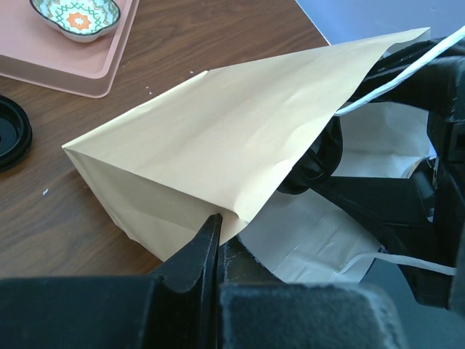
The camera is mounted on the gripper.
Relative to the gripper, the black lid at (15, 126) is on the left.
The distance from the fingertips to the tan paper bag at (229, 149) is 0.040m.
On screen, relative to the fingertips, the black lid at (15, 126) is higher.
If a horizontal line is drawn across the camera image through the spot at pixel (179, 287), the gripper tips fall above it.
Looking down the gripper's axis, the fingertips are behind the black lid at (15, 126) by 0.171m.
